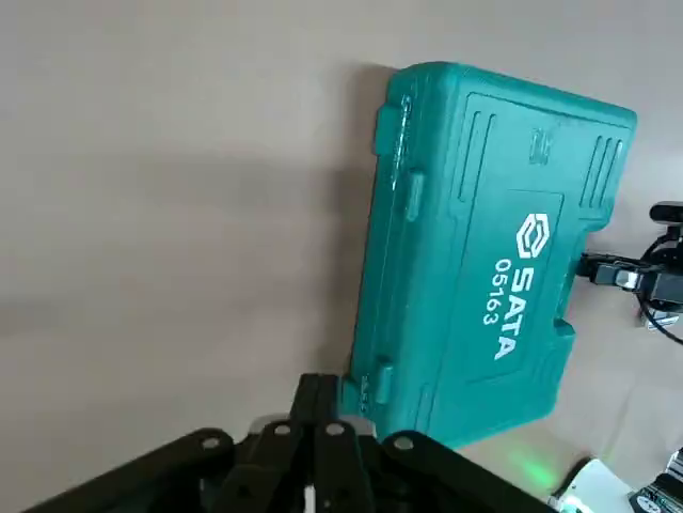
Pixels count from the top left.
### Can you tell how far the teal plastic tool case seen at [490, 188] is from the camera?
Approx. 12.2 inches

